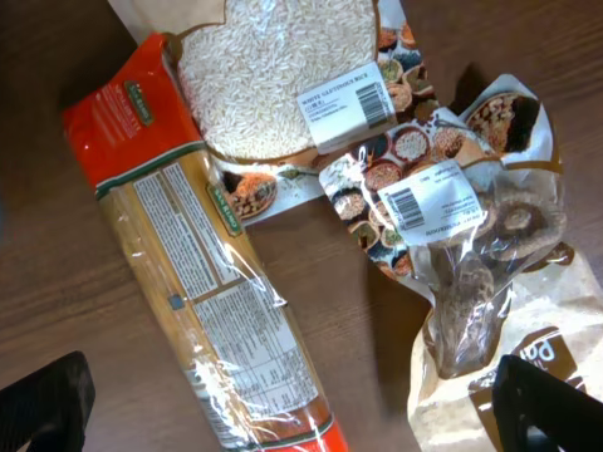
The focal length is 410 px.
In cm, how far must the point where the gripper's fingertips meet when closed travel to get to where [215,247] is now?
14.5

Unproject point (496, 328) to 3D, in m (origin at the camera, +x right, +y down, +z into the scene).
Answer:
(0.116, 0.061, 0.244)

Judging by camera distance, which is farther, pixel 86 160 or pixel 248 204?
pixel 248 204

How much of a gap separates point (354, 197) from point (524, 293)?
119 mm

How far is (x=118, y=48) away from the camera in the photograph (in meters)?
0.263

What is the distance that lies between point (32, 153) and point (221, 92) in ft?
0.476

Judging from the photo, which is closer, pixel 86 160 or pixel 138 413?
pixel 86 160

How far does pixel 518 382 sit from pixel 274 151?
7.28 inches

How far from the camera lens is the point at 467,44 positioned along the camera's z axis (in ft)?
0.851

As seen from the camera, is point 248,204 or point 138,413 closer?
point 248,204

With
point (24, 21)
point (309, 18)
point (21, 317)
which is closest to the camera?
point (309, 18)

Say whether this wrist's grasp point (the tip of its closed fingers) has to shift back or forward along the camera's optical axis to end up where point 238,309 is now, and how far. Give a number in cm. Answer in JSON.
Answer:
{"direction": "forward", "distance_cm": 14.0}

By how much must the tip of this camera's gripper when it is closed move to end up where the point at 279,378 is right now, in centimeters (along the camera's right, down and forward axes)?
(-1.1, 5.4, 14.1)

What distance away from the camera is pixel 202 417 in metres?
0.292

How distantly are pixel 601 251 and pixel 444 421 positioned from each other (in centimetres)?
15.4

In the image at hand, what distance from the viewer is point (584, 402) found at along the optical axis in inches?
2.77

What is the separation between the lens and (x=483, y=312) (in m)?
0.233

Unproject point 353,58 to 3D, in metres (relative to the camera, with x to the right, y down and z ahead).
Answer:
(0.030, -0.096, 0.233)

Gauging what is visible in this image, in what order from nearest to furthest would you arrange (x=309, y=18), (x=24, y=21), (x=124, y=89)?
(x=124, y=89)
(x=309, y=18)
(x=24, y=21)

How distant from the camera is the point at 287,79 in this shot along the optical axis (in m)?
0.236

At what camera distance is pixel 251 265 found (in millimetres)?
237

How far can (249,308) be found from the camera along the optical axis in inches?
9.26

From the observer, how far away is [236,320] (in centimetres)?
23.5

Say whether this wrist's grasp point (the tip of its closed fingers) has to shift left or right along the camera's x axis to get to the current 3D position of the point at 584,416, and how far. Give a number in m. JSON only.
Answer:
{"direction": "right", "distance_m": 0.049}

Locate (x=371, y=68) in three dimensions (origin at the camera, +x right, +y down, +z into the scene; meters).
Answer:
(0.040, -0.090, 0.233)

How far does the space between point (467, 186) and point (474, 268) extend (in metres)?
0.047

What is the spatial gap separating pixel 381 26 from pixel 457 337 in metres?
0.182
